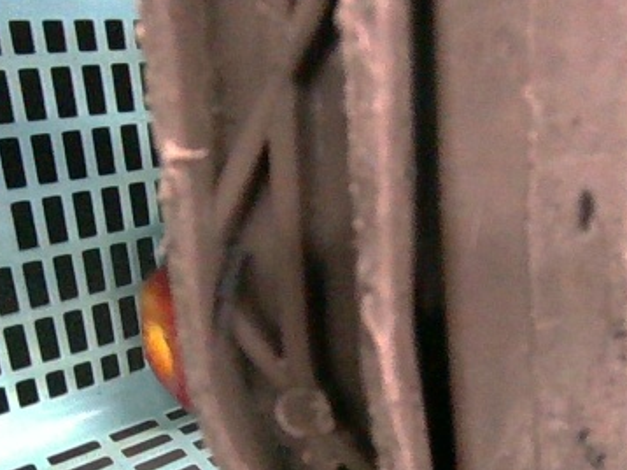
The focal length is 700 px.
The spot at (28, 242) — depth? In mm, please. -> I'd say 304 mm.
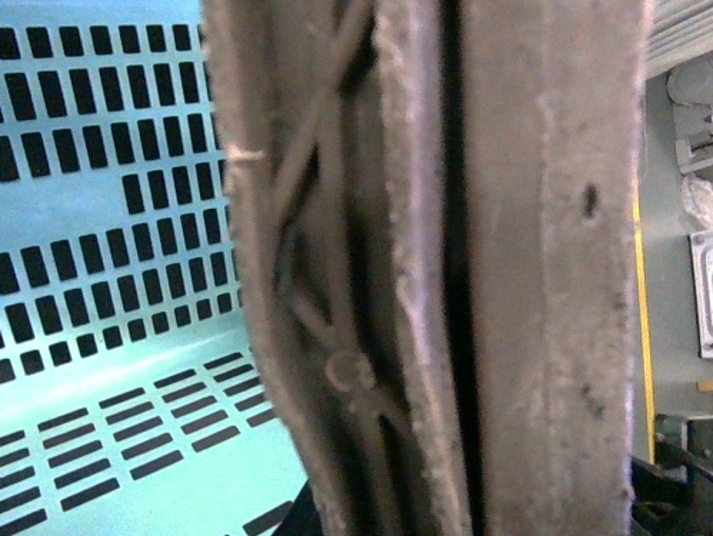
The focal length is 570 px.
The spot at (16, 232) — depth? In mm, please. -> I'd say 277 mm.
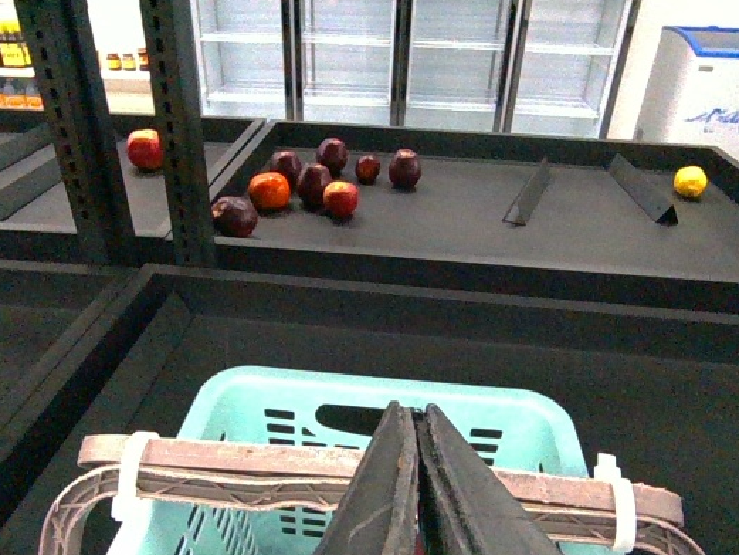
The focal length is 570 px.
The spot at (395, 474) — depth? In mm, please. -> I'd say 79 mm.
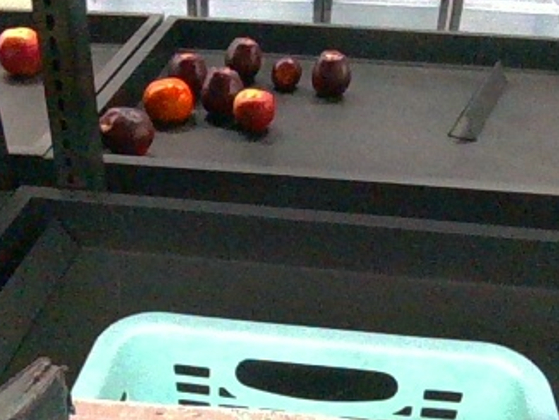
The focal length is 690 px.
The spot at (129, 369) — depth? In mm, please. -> I'd say 455 mm.
